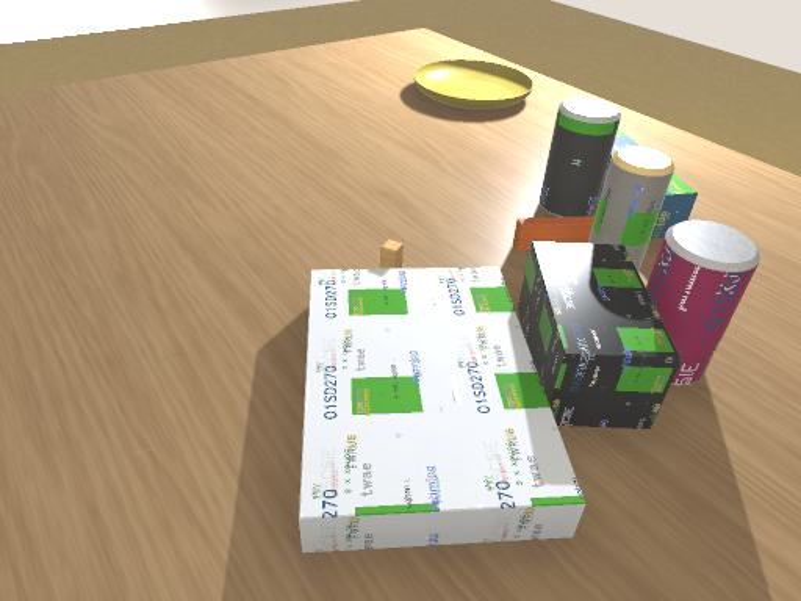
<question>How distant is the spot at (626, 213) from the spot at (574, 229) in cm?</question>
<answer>Approximately 10.2 cm.</answer>
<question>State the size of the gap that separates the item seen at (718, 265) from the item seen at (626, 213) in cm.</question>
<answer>Approximately 5.5 cm.</answer>
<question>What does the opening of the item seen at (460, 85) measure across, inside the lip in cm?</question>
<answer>Approximately 19.2 cm.</answer>
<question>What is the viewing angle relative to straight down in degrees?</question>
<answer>Approximately 52°.</answer>
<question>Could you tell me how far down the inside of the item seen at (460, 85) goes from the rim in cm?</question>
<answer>Approximately 2.5 cm.</answer>
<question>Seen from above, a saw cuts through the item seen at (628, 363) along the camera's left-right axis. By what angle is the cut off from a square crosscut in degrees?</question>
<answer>Approximately 1°.</answer>
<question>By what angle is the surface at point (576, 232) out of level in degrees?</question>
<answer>Approximately 88°.</answer>
